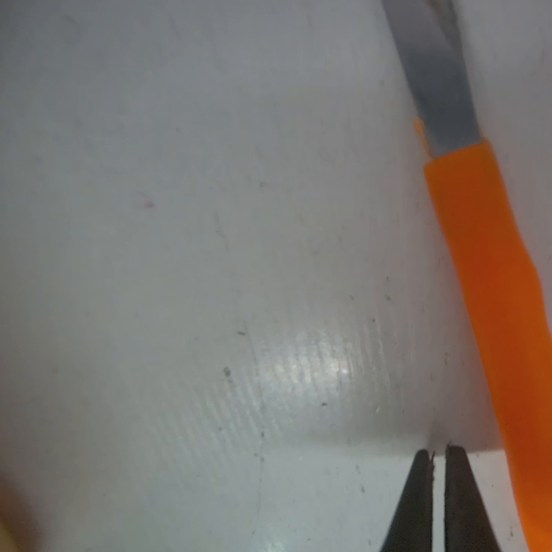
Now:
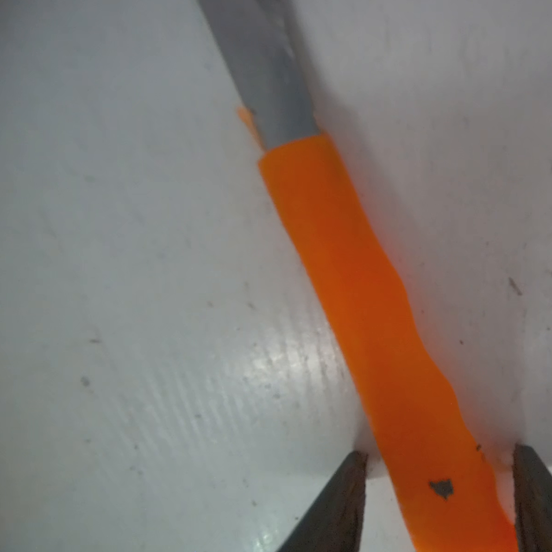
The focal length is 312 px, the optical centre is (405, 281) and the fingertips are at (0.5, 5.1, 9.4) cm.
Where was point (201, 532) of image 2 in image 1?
[310, 517]
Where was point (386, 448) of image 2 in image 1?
[511, 431]
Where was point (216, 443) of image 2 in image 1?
[337, 430]
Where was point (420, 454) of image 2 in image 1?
[547, 437]
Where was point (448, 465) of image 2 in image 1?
out of view
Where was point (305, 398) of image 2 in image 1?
[425, 387]
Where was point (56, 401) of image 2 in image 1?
[198, 390]
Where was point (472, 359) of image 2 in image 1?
out of view
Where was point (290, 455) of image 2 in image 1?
[403, 442]
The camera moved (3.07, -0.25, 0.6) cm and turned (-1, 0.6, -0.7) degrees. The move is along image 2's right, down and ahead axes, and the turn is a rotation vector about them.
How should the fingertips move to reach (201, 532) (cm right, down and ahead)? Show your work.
Same point in image 1: (310, 517)
Lens distortion: small
Corrected for the turn = (310, 517) rotated by (1, -0.6, 0.7) degrees = (305, 508)
Parallax in x = 305 - 201 = 104 px
Pixels from centre = 305 - 405 = -100 px
Depth = (focal length * move right - pixels from centre * move ahead) / parallax = (312 * 3.07 - (-100) * 0.6) / 104 = (957.84 - (-60)) / 104 = 1017.84 / 104 = 9.8 cm
Right of the camera ~ -6.5 cm
Down from the camera ~ 7.4 cm
From the fingertips = (right, down, depth) - fingertips = (-6.5, 7.4, 9.8) - (0.5, 5.1, 9.4) = (-7.0, 2.3, 0.4) cm
If I closed now, would that point be between the fingertips? no
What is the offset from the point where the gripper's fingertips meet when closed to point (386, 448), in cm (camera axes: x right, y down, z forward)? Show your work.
Same point in image 1: (511, 431)
Lens distortion: small
Corrected for the turn = (511, 431) rotated by (1, -0.6, 0.7) degrees = (505, 425)
Parallax in x = 505 - 386 = 119 px
Pixels from centre = 505 - 405 = 100 px
Depth = (focal length * move right - pixels from centre * move ahead) / parallax = (312 * 3.07 - 100 * 0.6) / 119 = (957.84 - 60) / 119 = 897.84 / 119 = 7.5 cm
Right of the camera ~ -0.5 cm
Down from the camera ~ 3.8 cm
From the fingertips = (right, down, depth) - fingertips = (-0.5, 3.8, 7.5) - (0.5, 5.1, 9.4) = (-1.0, -1.3, -1.9) cm
If I closed now, would that point be between the fingertips? no
